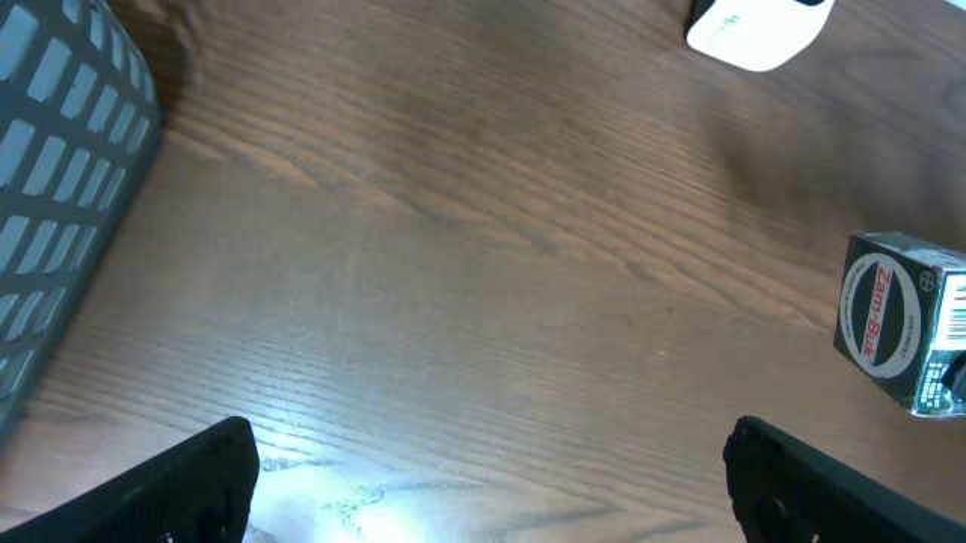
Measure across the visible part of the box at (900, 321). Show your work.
Real span ≈ 7.4 cm
Edge pixels: (900, 234), (900, 403)
Span in the image = 403 − 234 = 169 px
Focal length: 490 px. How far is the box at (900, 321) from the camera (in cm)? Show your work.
Depth = focal length × real span / span in the image = 490 × 7.4 / 169 = 21.5 cm
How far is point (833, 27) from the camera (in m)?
0.447
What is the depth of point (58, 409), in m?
0.304
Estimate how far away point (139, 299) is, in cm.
31.6
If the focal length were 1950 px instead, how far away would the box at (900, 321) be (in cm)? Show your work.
Depth = focal length × real span / span in the image = 1950 × 7.4 / 169 = 85.4 cm
